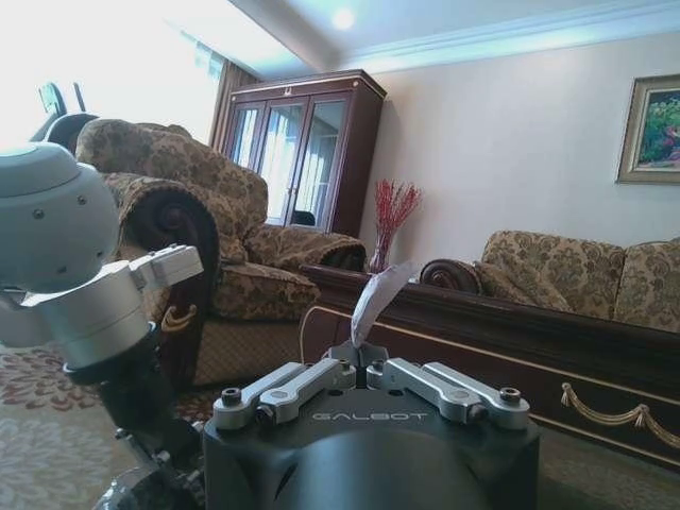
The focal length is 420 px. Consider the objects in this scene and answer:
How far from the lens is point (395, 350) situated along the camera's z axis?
921 mm

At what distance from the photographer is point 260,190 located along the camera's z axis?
2.279m

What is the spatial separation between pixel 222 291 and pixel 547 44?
2.878 meters

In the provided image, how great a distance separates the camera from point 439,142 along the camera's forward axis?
3.239 meters

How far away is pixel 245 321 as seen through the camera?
148.6cm

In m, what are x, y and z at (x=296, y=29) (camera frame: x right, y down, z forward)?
(-0.319, -1.986, 3.582)

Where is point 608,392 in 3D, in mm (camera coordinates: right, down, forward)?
(462, 227, 691)

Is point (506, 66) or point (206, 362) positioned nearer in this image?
point (206, 362)

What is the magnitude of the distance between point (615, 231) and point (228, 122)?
3445mm

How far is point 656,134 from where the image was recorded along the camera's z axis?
243.5 cm

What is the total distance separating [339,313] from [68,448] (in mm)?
679

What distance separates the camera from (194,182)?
1.902m

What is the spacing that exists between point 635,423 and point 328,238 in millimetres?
1406

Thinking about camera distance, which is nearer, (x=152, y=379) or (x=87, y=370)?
(x=87, y=370)

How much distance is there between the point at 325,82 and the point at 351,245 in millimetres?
2079

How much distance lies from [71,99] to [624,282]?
10.781 ft

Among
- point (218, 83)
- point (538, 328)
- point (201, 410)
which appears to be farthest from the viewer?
point (218, 83)

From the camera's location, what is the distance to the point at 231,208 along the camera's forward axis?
6.489ft

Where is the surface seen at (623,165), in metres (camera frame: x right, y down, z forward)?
(1.770, -0.568, 2.512)

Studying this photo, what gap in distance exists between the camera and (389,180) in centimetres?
345.8

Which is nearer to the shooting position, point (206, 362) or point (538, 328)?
point (538, 328)

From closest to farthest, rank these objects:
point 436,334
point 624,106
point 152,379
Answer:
point 152,379, point 436,334, point 624,106

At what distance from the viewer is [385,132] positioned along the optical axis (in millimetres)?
3545
